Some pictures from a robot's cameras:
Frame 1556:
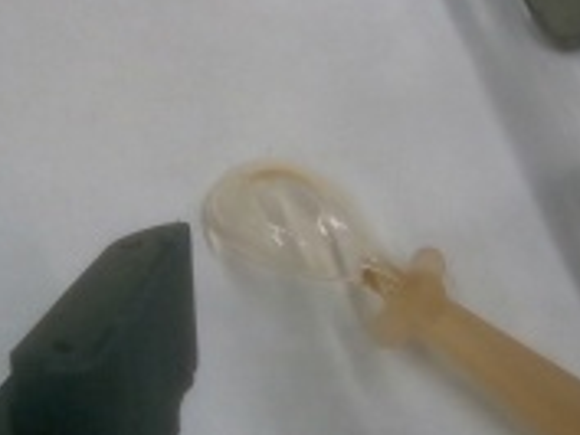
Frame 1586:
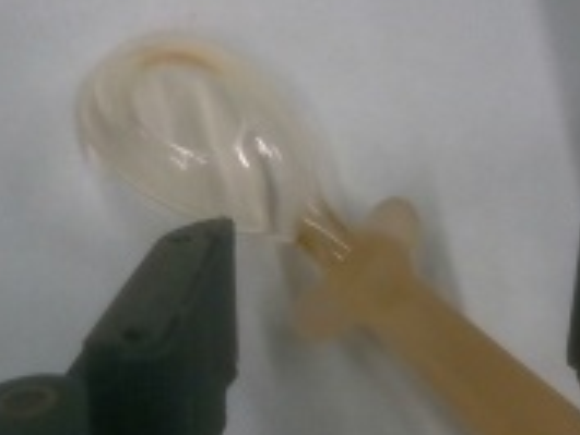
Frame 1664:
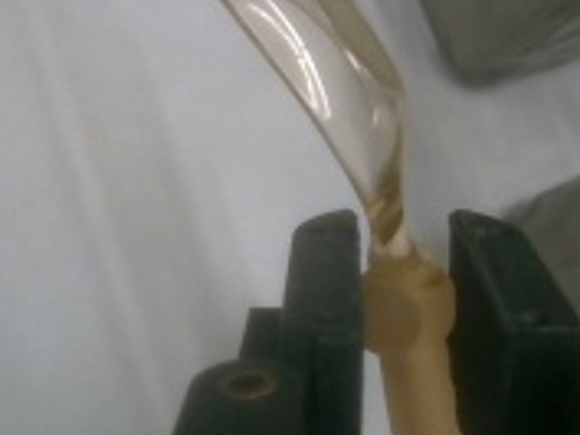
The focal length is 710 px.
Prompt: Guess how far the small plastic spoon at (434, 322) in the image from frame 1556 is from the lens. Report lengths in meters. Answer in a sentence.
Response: The camera is 0.164 metres from the small plastic spoon at (434, 322) in the image from frame 1556.

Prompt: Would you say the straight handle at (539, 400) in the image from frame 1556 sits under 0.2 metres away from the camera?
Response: yes

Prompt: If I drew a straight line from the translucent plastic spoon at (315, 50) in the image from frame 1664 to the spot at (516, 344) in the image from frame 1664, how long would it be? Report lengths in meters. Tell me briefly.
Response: Approximately 0.042 metres.

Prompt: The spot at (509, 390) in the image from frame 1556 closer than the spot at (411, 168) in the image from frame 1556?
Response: yes

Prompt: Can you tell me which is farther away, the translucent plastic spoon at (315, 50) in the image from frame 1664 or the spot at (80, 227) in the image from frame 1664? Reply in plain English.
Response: The spot at (80, 227) in the image from frame 1664, I'd say.

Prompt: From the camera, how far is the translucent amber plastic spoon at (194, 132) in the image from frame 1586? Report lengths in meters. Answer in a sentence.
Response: It's about 0.123 metres away.

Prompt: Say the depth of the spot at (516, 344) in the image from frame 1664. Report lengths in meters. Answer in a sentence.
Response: The camera is 0.072 metres from the spot at (516, 344) in the image from frame 1664.

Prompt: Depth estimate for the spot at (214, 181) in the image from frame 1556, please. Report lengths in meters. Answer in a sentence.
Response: That's 0.179 metres.

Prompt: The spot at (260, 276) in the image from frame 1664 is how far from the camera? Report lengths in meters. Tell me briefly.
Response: Somewhere near 0.167 metres.

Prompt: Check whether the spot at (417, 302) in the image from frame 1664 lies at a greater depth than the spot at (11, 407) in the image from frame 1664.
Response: no

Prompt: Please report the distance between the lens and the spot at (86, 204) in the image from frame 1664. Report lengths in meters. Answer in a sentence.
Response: I'd say 0.162 metres.

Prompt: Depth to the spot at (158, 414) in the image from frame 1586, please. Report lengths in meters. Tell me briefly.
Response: Estimated at 0.067 metres.

